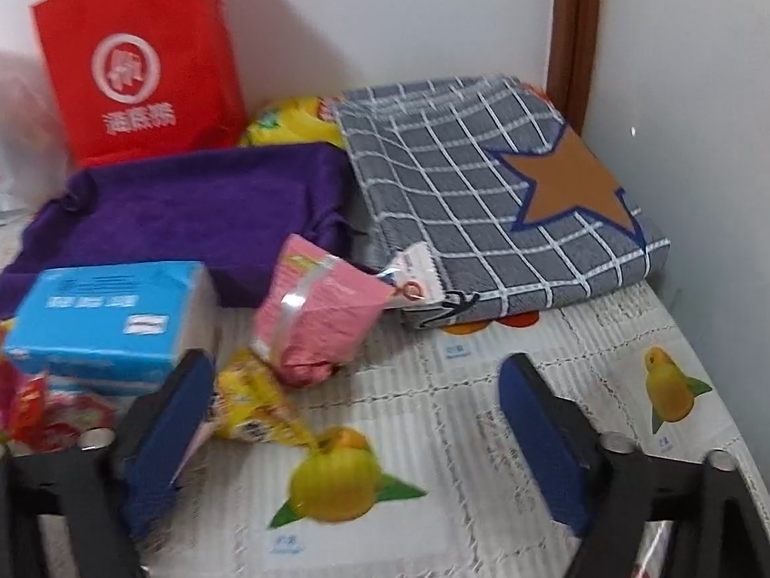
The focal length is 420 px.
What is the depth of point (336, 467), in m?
0.215
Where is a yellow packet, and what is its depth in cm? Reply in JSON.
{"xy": [252, 410], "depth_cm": 20.5}
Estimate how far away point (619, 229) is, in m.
0.311
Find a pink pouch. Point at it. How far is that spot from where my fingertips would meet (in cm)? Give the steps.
Where the fingertips would meet: at (357, 359), depth ≈ 12.9 cm
Pink pouch: at (319, 308), depth ≈ 23.4 cm
Ahead = object depth − fingertip depth = 23.4 − 12.9 = 10.5 cm
Right of the fingertips ≈ -2.1 cm
Down from the fingertips ≈ -0.1 cm
Straight-line distance = √(ahead² + right² + down²) = √(10.5² + (-2.1)² + (-0.1)²) = 10.7 cm
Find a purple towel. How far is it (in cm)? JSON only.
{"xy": [226, 210], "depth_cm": 41.4}
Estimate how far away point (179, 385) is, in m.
0.094
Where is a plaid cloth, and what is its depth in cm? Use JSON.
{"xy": [419, 141], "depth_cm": 44.6}
